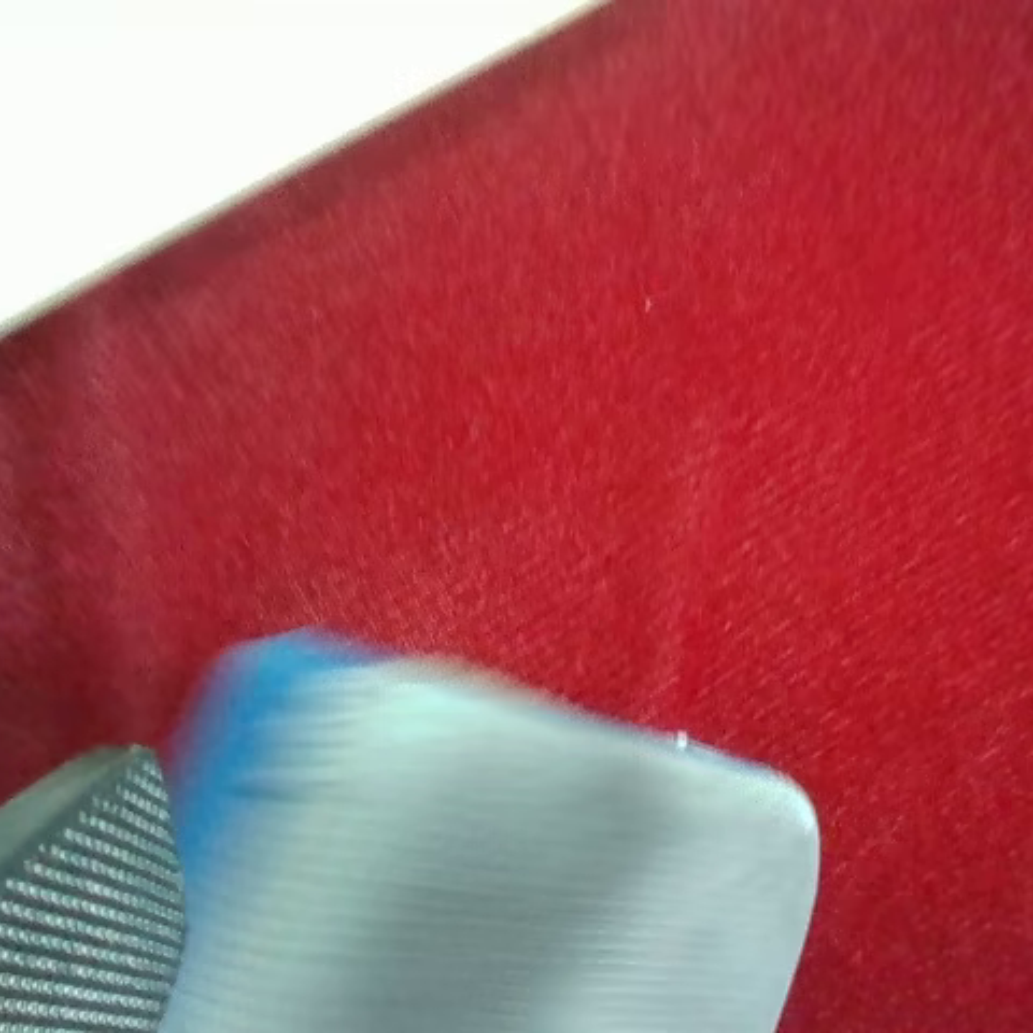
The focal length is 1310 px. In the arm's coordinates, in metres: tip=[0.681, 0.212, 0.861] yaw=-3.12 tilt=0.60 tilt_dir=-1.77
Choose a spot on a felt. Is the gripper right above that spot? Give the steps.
Felt: pixel (836, 388)
Spot straight below the gripper: (610, 791)
Error right in the image ≈ 0.045 m
Error up in the image ≈ 0.071 m
Image right, in the arm's axes = (cos(yaw), sin(yaw)) = (cos(-3.12), sin(-3.12)) = (-1.000, -0.022)
Image up, in the arm's axes = (-sin(yaw), cos(yaw)) = (0.022, -1.000)
Move = error right × image right + error up × image up = 0.045 × (-1.000, -0.022) + 0.071 × (0.022, -1.000) = (-0.043, -0.072) m
Goal = tip + move = (0.681, 0.212) + (-0.043, -0.072) = (0.638, 0.140) m
Distance to move = √((-0.043)² + (-0.072)²) = 0.084 m
Lined up (within 0.02 m)? 0.084 ≥ 0.02, so no
